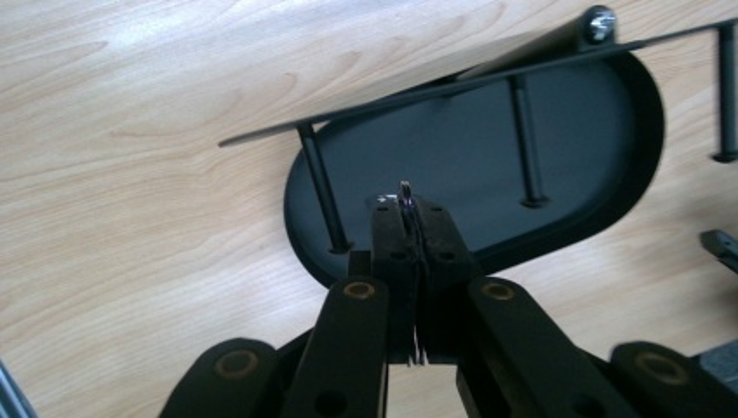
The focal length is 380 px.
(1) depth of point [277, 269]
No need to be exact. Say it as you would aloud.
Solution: thirty-one centimetres
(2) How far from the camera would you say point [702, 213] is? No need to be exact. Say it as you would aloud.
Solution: thirty-four centimetres
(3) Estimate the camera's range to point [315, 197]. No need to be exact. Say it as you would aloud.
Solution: thirty centimetres
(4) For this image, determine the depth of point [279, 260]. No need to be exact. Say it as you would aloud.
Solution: thirty centimetres
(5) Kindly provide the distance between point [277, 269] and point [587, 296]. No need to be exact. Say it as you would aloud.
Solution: twenty-eight centimetres
